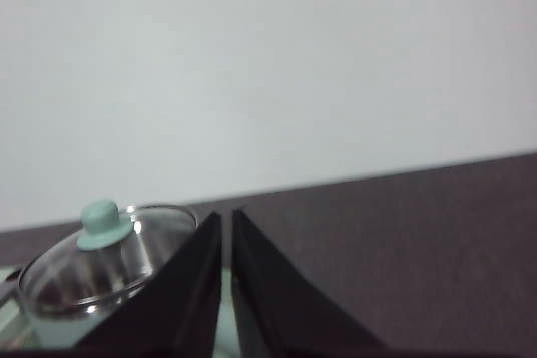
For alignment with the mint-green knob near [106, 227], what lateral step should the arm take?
100 millimetres to the left

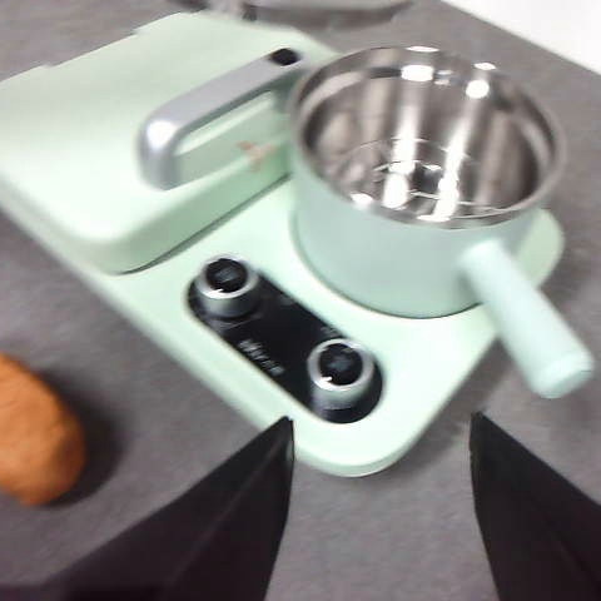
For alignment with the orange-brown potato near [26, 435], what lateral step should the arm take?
179 millimetres to the left

